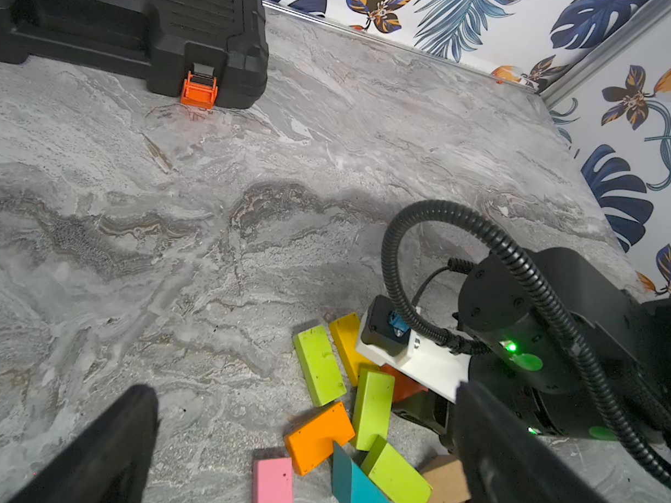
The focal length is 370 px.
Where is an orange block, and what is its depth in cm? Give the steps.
Location: (310, 442)
Edges: (291, 458), (349, 418)
Span in pixels = √((349 - 291)² + (458 - 418)²) = 70 px
True span ≈ 5.9 cm
Depth = focal length · true span / span in pixels = 370 · 5.9 / 70 = 31.2 cm
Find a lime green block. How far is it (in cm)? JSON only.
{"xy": [394, 476], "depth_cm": 31.9}
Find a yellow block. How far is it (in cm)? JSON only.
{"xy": [346, 326], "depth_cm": 37.4}
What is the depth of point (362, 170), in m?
0.503
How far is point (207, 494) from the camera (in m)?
0.276
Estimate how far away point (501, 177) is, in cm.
62.8
